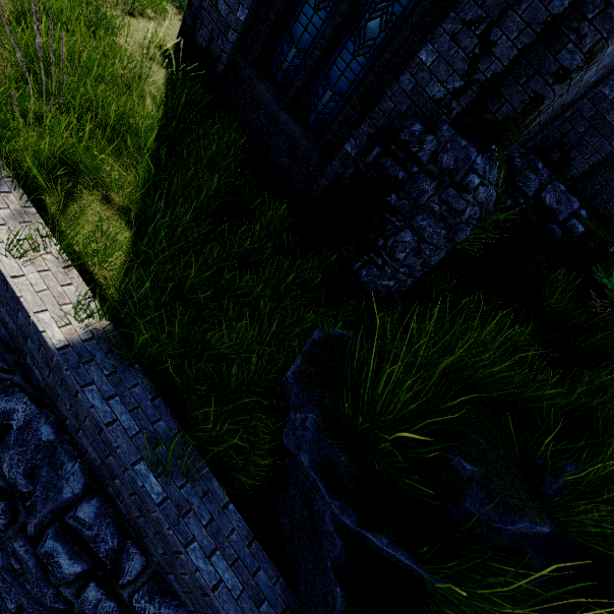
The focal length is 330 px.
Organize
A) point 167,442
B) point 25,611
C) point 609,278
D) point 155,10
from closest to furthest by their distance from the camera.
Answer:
point 167,442, point 25,611, point 609,278, point 155,10

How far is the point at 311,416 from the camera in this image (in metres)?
2.30

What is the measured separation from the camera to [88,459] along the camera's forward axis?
3170mm

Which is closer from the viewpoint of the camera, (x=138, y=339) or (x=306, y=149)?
(x=138, y=339)

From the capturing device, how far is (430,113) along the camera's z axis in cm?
440

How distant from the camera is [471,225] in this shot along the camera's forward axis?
478 centimetres

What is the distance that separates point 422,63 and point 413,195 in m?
1.68

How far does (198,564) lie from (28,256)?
9.79 ft

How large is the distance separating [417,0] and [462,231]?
10.4 ft

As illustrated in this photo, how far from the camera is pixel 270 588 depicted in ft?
8.94

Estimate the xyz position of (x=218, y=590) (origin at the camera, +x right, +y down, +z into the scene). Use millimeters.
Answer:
(-678, 2159, 2514)

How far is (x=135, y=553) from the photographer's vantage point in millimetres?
3028

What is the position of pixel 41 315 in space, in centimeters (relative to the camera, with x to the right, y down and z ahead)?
(-224, 7, 277)

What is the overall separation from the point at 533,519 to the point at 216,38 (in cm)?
801

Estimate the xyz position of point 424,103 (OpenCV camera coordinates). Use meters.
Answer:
(1.61, -2.79, 4.40)

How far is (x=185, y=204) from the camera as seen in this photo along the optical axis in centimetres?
398

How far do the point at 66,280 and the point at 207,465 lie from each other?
7.26ft

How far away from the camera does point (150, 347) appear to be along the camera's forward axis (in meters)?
3.19

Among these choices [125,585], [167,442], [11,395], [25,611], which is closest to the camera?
[167,442]

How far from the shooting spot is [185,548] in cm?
253

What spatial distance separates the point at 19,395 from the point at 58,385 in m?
0.71

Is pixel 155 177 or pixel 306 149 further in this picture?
pixel 306 149

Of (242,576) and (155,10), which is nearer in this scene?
(242,576)
